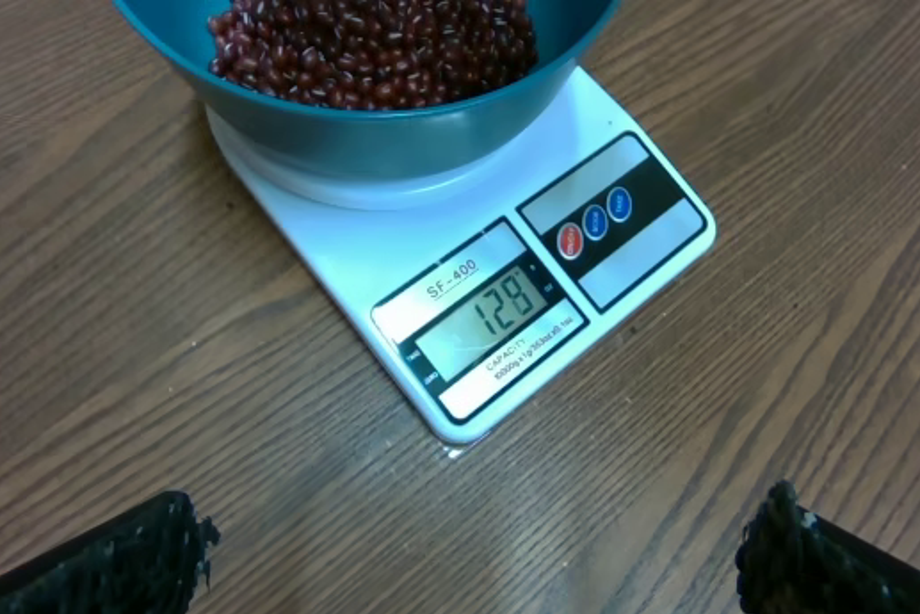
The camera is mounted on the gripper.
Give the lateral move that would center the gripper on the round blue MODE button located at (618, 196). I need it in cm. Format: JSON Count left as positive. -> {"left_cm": -5.7}
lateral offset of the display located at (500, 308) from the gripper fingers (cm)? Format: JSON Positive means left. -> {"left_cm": -0.7}
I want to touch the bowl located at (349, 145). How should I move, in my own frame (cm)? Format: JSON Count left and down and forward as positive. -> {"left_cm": 3.9, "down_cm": -4.4, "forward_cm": 10.4}
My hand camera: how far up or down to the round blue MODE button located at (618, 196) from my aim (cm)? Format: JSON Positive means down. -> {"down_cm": -1.2}
